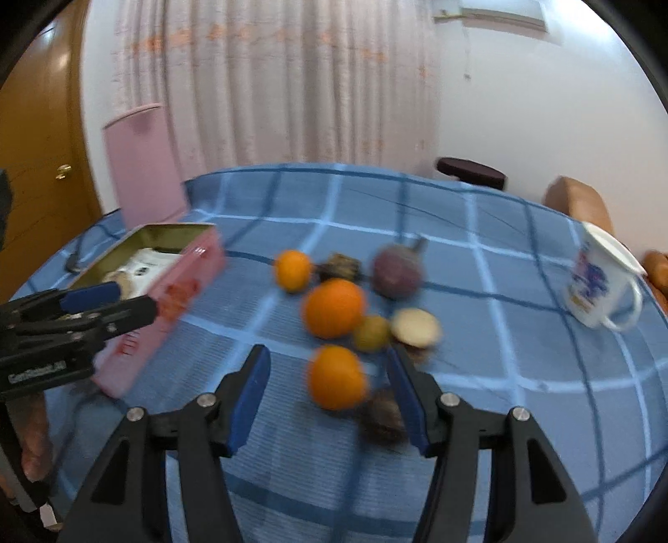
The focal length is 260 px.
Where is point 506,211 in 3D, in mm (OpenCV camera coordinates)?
(271, -112, 304)

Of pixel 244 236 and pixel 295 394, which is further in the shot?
pixel 244 236

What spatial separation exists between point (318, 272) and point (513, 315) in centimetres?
19.7

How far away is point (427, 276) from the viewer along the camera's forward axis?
25.2cm

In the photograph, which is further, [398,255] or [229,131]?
[229,131]

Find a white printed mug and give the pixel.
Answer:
[601, 284]

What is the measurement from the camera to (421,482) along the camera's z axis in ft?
0.34

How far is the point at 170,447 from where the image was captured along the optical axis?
6.0 cm

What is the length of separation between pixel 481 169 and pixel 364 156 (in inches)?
39.03

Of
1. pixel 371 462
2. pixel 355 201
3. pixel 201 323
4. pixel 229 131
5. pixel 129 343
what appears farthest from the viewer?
pixel 229 131

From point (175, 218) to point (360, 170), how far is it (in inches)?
13.09

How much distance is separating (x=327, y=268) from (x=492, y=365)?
6.49 inches

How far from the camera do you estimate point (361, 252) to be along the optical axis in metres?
0.29

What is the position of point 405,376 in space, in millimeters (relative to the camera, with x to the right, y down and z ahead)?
(30, 34, 90)

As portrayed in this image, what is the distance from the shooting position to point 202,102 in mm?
781

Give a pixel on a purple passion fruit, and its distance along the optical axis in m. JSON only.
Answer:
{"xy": [395, 272], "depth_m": 0.203}

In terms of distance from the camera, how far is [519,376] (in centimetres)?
14.9

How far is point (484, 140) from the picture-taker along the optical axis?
1730mm

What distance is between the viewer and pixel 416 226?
331 millimetres
